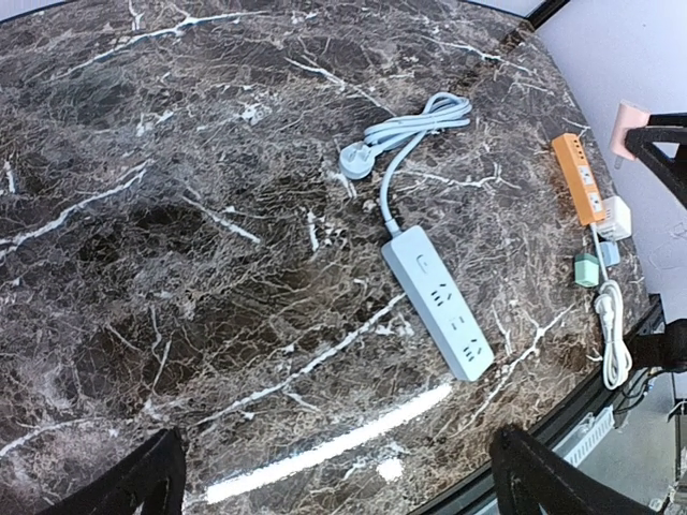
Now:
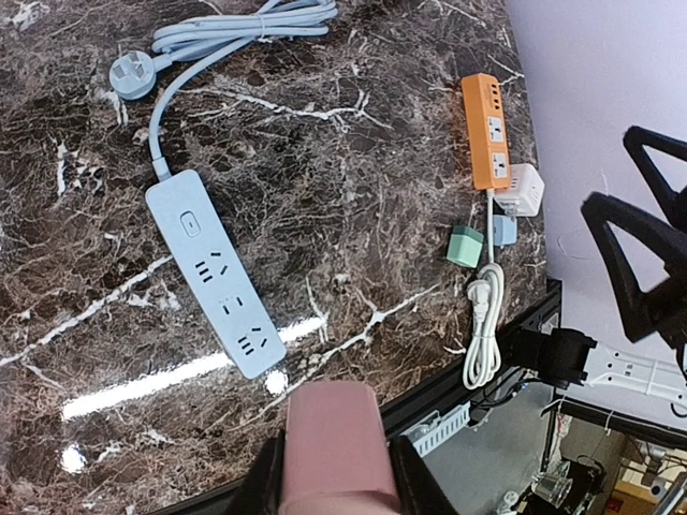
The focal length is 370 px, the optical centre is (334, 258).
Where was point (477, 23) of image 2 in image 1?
[547, 93]
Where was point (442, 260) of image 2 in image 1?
[573, 284]
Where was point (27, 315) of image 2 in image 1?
[291, 349]
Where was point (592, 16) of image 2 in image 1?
[626, 61]
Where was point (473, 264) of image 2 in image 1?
[596, 282]
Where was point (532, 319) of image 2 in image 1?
[645, 327]
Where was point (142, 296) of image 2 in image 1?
[386, 326]
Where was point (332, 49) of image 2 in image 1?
[469, 135]
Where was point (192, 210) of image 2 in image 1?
[424, 254]
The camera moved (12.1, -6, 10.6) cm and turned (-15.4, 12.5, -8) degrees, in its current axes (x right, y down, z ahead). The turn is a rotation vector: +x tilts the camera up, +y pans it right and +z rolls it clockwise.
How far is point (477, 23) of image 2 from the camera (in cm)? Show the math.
Same point in image 1: (547, 93)
Lens distortion: too large to triangulate
Depth by eye ≈ 46.5 cm
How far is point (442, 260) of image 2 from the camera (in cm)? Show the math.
Same point in image 1: (573, 284)
Lens distortion: too large to triangulate
Depth by eye ≈ 44.5 cm
